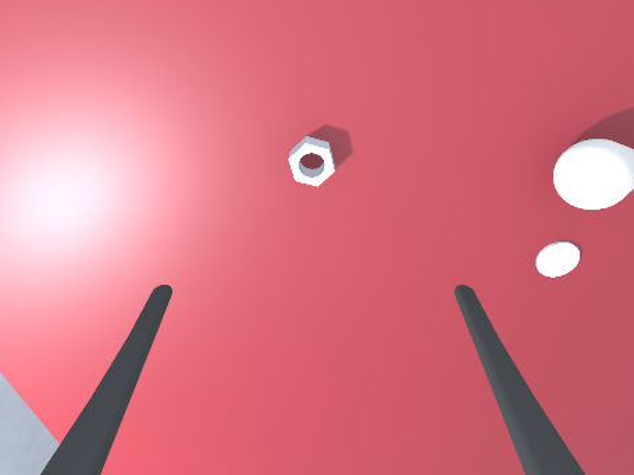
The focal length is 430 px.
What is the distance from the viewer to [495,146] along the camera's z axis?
0.207 metres

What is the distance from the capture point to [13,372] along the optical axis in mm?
293

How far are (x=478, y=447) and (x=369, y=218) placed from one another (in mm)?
222

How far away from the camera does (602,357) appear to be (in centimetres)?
28.1

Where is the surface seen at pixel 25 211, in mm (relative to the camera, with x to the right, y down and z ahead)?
(-153, -14, 227)

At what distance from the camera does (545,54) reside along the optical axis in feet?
0.606

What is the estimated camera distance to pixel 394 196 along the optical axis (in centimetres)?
22.1

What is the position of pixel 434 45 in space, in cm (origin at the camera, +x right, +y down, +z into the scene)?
(5.0, -8.2, 18.3)

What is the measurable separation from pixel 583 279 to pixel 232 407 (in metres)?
0.241

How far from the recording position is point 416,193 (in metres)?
0.220

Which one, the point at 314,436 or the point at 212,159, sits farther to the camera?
the point at 314,436

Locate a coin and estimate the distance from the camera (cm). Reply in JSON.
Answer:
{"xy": [558, 259], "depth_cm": 23.8}

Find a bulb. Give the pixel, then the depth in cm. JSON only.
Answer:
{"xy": [606, 171], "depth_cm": 18.1}

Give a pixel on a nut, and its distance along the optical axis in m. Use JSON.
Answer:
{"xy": [305, 171], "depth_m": 0.208}

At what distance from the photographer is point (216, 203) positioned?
22.4 centimetres

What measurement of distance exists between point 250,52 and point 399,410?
254 millimetres

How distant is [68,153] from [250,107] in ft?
0.305

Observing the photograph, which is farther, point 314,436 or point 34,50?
point 314,436

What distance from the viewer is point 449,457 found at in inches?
13.39
